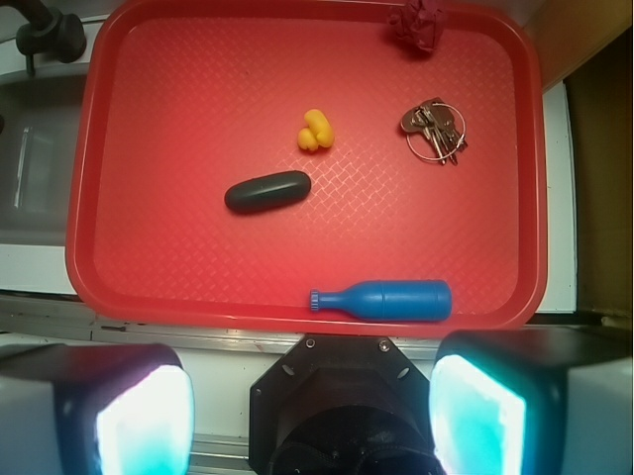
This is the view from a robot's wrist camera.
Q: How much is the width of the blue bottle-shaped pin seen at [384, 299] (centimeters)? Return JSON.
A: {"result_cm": 3.4}
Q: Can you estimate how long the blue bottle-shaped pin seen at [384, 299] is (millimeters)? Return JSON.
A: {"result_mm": 120}
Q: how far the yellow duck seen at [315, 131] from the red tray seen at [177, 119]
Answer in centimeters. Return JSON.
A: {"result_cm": 13.8}
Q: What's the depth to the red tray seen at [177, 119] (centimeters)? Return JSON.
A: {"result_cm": 32.0}
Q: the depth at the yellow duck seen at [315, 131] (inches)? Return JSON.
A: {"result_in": 12.0}
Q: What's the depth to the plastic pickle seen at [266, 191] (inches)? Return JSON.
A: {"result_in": 11.6}
